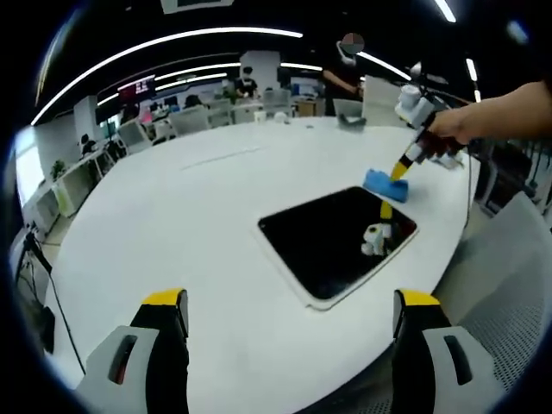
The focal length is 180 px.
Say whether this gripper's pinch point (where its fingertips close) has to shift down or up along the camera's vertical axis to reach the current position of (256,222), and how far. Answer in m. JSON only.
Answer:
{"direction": "up", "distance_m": 0.032}

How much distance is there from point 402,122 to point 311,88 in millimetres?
4990

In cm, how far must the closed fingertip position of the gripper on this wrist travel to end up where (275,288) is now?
7.5

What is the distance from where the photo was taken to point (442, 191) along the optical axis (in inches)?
14.65

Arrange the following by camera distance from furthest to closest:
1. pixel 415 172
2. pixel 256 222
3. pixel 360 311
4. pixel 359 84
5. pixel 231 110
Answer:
pixel 231 110, pixel 359 84, pixel 415 172, pixel 256 222, pixel 360 311

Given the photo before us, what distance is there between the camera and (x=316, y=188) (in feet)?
1.20

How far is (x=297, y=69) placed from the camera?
461.5 centimetres

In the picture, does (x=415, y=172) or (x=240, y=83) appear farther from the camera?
(x=240, y=83)

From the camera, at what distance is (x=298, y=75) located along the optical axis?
15.534 ft

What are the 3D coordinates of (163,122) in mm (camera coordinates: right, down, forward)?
(-1984, -1436, 2233)

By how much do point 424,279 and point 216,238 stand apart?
30.1 cm

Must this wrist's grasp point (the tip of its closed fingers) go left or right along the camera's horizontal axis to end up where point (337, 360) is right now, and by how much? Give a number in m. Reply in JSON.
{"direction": "right", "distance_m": 0.050}

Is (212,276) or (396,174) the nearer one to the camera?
(212,276)

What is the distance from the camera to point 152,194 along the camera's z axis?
1.199 ft

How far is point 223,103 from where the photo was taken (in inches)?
95.87

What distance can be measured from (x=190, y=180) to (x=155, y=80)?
6320 mm

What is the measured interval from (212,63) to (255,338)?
21.084 feet

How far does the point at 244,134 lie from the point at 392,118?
1185 millimetres

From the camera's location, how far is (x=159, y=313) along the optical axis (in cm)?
6.6

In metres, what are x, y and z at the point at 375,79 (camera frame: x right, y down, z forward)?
(0.612, -0.888, 0.898)

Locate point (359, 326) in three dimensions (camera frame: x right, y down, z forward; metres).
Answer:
(0.074, 0.117, 0.147)

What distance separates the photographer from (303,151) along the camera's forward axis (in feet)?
1.83

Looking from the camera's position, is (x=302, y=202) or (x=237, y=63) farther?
(x=237, y=63)

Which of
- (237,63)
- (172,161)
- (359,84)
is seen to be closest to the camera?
(172,161)

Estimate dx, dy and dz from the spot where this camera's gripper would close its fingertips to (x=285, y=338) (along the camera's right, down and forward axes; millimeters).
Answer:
(2, 71, 19)

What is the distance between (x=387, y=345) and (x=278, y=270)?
6.06 inches

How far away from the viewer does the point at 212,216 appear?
29.6 centimetres
